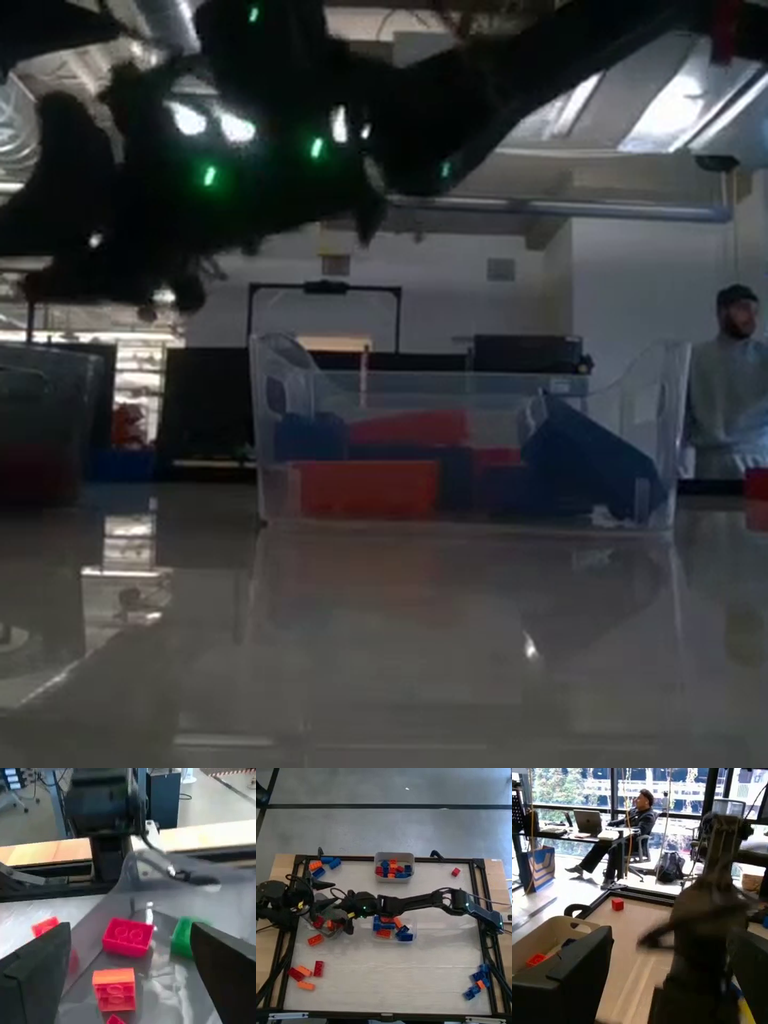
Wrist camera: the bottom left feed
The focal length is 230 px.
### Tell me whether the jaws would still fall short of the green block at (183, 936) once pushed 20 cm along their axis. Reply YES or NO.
NO

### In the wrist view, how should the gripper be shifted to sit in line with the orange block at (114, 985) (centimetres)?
Left 0.5 cm; down 7.0 cm

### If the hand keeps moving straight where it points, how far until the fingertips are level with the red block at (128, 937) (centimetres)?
11.2 cm

